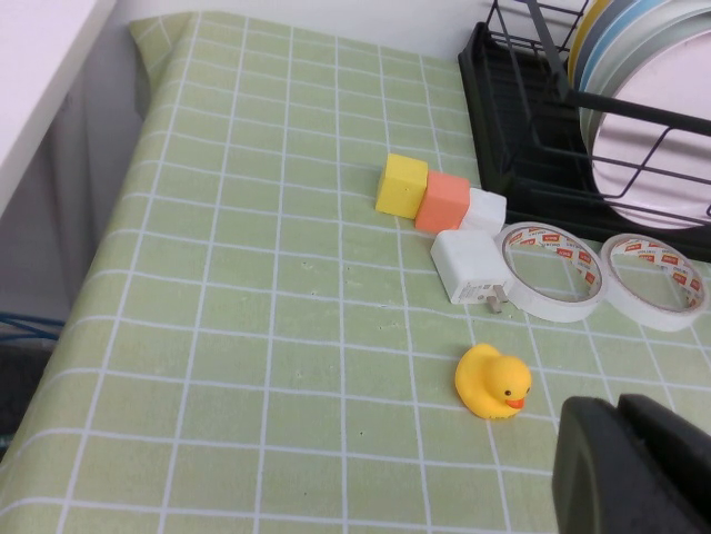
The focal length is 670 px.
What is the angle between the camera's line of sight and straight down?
46°.

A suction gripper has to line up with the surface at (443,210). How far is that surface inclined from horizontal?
87°.

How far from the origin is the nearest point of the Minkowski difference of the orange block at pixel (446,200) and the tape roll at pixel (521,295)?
3.0 centimetres.

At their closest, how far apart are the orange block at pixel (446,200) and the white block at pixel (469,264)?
2.1 centimetres.

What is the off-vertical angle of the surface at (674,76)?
18°.

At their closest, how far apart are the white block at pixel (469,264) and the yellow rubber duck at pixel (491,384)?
5.2 centimetres.

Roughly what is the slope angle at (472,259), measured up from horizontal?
2°.

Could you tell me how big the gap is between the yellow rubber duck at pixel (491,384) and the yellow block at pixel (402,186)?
14.0 centimetres.

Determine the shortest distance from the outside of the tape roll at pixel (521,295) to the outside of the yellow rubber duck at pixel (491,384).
7.1 centimetres.

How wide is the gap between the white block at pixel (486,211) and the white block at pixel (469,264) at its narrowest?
2.2 centimetres.

